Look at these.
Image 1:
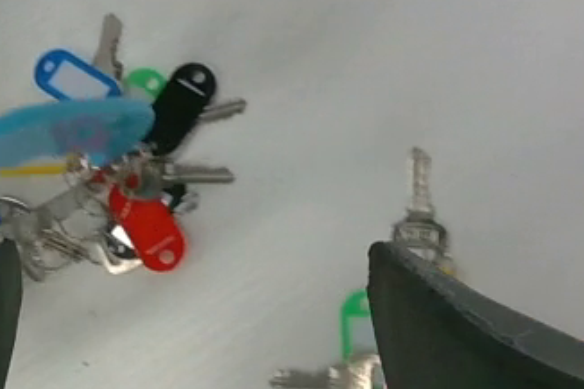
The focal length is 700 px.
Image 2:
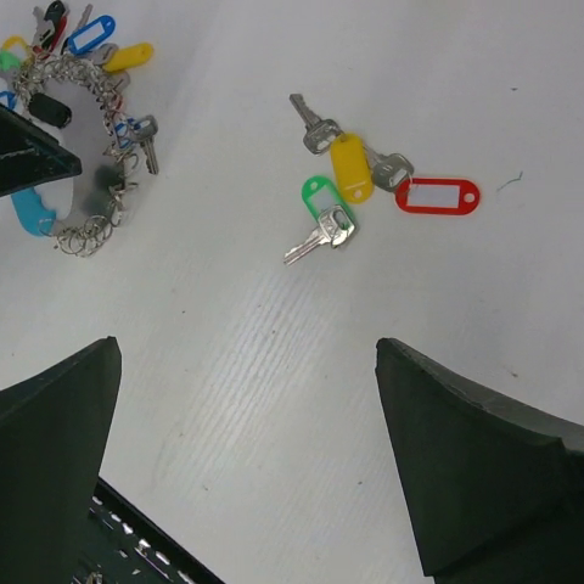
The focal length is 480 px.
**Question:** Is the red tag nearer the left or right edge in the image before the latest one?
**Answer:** Left.

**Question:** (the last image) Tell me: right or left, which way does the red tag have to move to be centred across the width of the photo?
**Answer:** Left.

